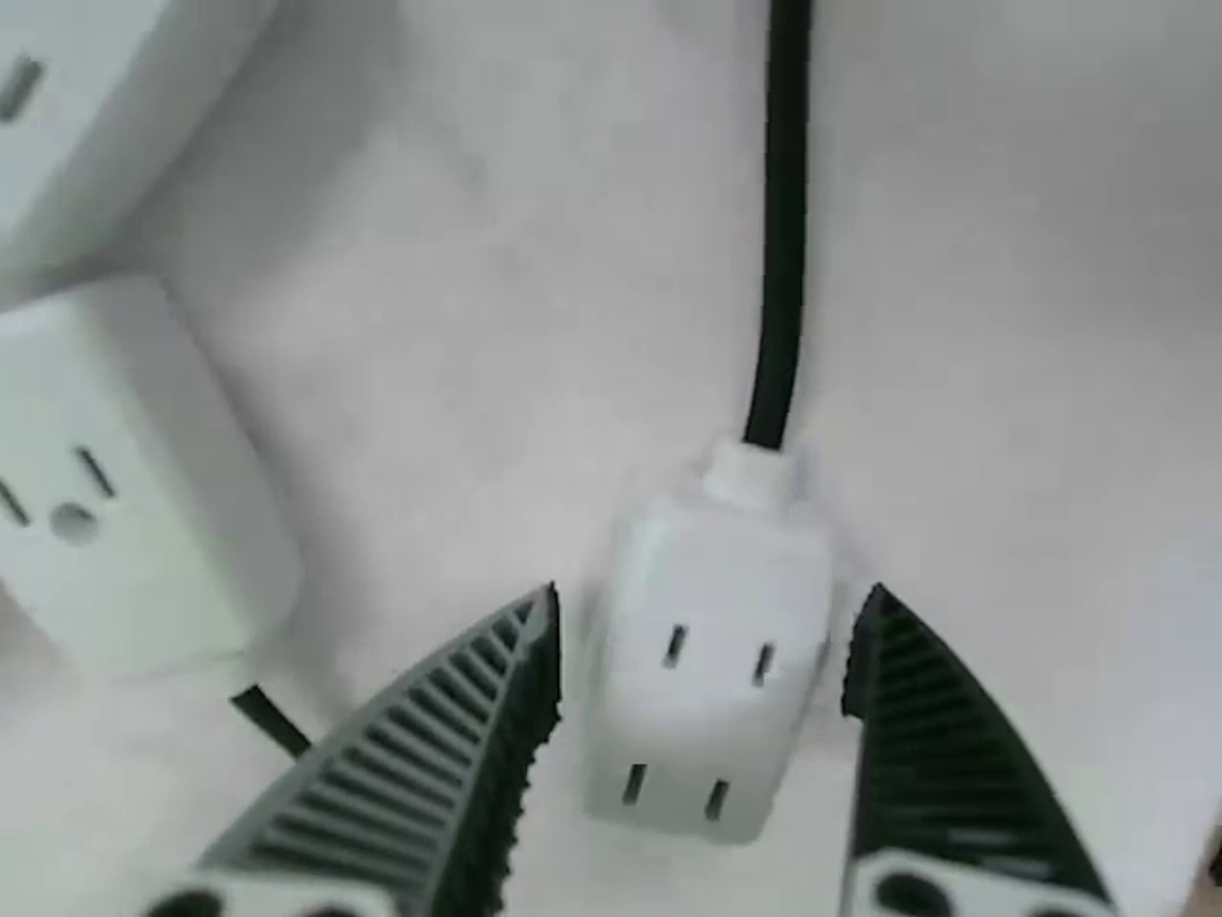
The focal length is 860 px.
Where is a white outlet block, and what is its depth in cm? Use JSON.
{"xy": [705, 677], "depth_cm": 12.4}
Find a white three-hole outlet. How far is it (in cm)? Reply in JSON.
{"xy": [96, 505], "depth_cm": 11.6}
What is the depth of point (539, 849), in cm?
16.3
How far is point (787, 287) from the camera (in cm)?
11.8
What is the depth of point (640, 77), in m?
0.109
